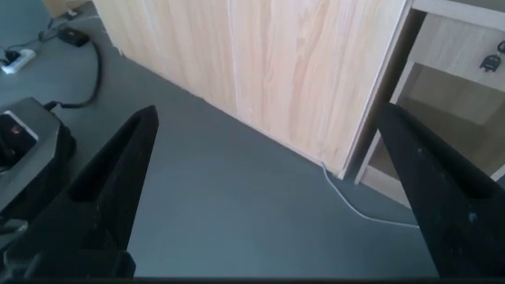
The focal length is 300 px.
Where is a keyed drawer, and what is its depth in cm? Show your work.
Position in the image: (454, 46)
Endpoints: (468, 79), (484, 27)
Size in pixels = sqrt((484 - 468)**2 + (79 - 27)**2) = 54 px
Physical size ~ 10.2 cm
Depth = focal length * physical size / size in pixels = 300 * 10.2 / 54 = 56.7 cm
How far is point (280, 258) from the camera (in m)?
0.896
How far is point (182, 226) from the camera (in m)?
0.954
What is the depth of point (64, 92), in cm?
130.7
